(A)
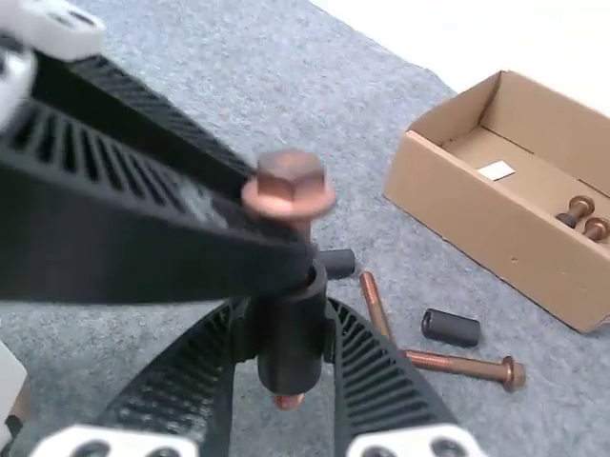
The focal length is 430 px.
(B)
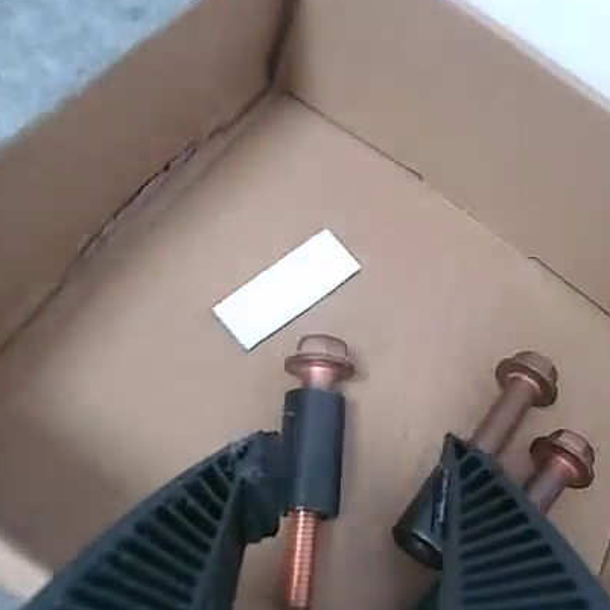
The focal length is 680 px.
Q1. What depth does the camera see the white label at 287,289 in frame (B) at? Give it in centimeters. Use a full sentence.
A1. The white label at 287,289 in frame (B) has a depth from the camera of 21.6 cm.

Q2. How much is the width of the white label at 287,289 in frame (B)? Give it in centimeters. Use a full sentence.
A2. The white label at 287,289 in frame (B) measures 1.8 cm across.

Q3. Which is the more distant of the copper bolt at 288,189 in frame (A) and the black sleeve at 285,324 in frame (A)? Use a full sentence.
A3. Of the pair the copper bolt at 288,189 in frame (A) and the black sleeve at 285,324 in frame (A), the one farther out is the black sleeve.

